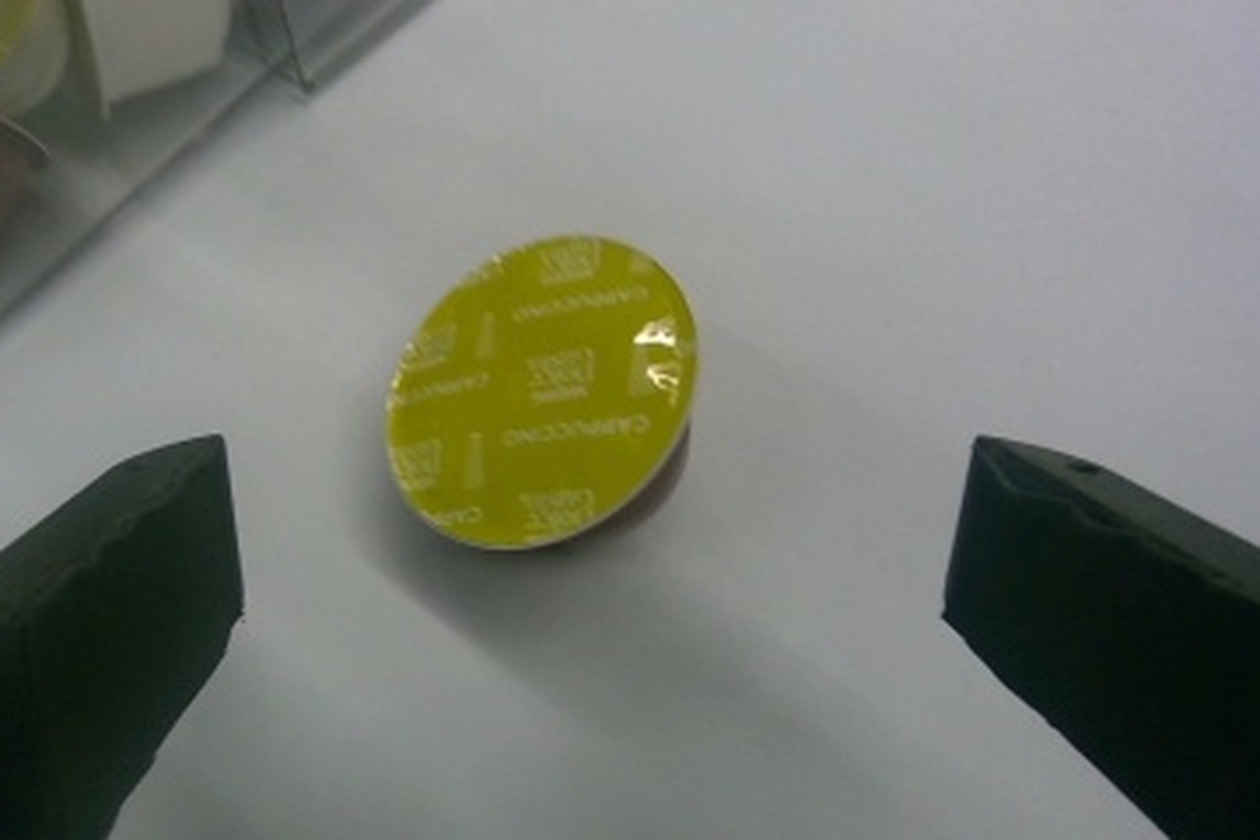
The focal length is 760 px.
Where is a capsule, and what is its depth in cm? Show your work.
Position in the image: (537, 397)
Endpoints: (421, 516), (666, 271)
Apparent span = √((666 - 421)² + (516 - 271)²) = 346 px
True span ≈ 5.3 cm
Depth = focal length × true span / apparent span = 760 × 5.3 / 346 = 11.6 cm
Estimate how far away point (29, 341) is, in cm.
15.7
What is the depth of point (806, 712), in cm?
13.3
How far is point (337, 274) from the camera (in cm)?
16.6
